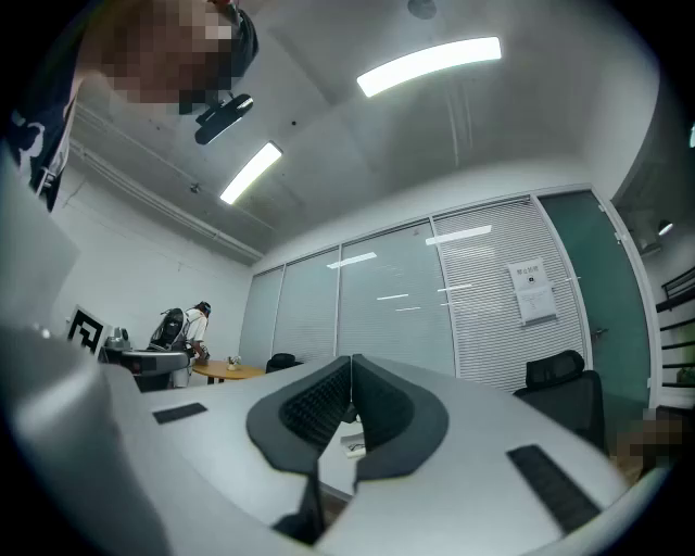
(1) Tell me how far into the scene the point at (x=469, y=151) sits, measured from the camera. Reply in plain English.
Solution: From the viewpoint of this photo, the point at (x=469, y=151) is 151.3 cm away.
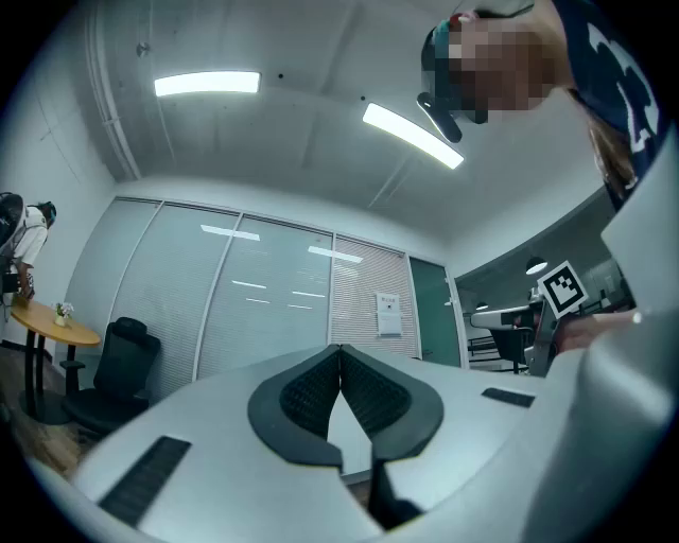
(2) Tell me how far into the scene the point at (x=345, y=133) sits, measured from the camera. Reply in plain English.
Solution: From the viewpoint of this photo, the point at (x=345, y=133) is 192.4 cm away.
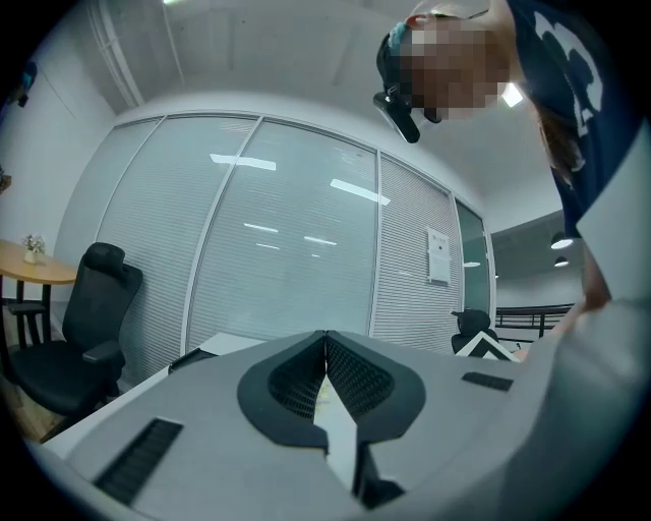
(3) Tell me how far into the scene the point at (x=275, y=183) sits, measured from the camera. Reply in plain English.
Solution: From the viewpoint of this photo, the point at (x=275, y=183) is 95.5 cm away.
